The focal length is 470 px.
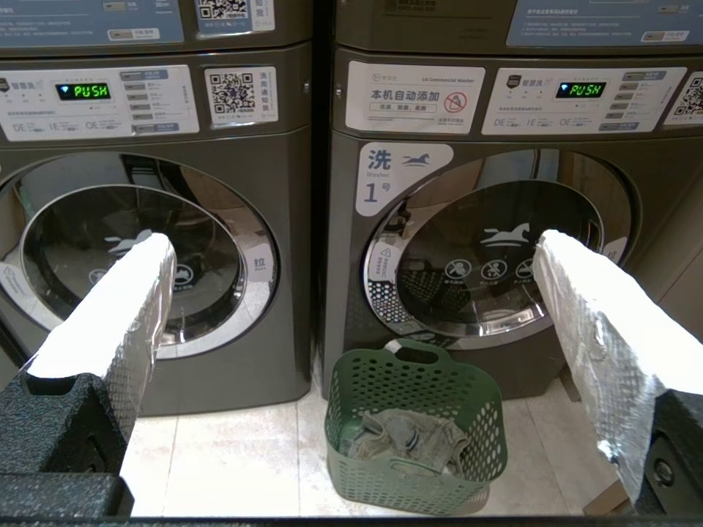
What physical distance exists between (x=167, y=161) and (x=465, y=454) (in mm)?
965

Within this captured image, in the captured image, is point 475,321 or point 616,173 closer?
point 616,173

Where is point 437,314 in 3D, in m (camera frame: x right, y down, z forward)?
(0.182, 0.110, 1.064)

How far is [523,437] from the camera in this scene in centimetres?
135.7

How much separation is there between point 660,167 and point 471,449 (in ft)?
2.419

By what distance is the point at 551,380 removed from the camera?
1357 millimetres

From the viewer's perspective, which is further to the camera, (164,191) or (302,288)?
(302,288)

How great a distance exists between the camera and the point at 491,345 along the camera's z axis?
44.97 inches

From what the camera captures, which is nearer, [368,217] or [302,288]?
[368,217]

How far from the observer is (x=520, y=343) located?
117.0 centimetres

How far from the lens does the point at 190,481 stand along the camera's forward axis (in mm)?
1176

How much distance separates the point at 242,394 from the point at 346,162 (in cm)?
75.7

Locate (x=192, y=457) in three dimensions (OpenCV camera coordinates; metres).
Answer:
(-0.420, 0.505, 1.217)

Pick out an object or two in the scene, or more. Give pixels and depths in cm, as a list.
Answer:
- clothes [403,439]: 120.1 cm
- pale floor [227,454]: 123.2 cm

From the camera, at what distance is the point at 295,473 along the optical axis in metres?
1.213

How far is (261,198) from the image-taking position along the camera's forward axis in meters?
0.825

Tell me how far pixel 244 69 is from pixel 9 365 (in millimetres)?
954

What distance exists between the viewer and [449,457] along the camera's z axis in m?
1.220
